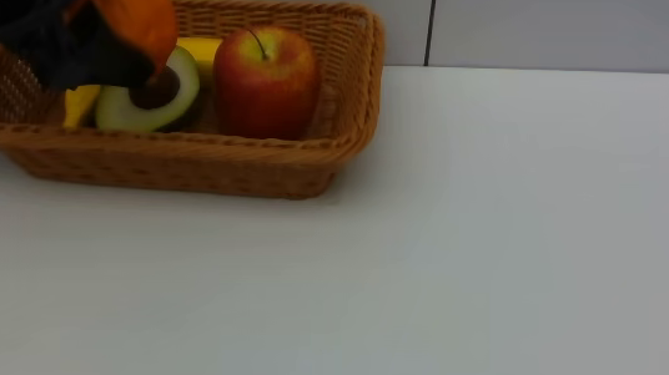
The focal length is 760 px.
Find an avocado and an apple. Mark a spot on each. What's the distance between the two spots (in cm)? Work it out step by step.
Avocado: pixel (150, 96), depth ≈ 57.1 cm
Apple: pixel (266, 80), depth ≈ 54.1 cm
Difference across the image ≈ 8.8 cm
Depth difference = 57.1 − 54.1 = 3.0 cm
Total distance = √(difference across the image² + depth difference²) = √(8.8² + 3.0²) = 9.3 cm
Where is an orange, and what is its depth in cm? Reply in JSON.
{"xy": [137, 18], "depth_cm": 48.1}
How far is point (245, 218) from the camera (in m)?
0.56
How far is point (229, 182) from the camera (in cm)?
55.7
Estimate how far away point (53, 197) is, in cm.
56.9
